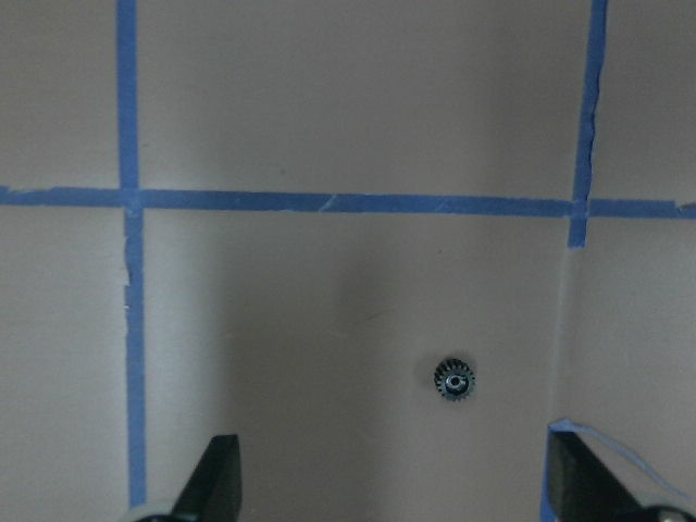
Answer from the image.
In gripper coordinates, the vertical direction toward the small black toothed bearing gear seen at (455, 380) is down.
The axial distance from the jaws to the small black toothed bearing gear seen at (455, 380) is 4.9 in.
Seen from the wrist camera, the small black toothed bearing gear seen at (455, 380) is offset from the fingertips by 1.8 in right.
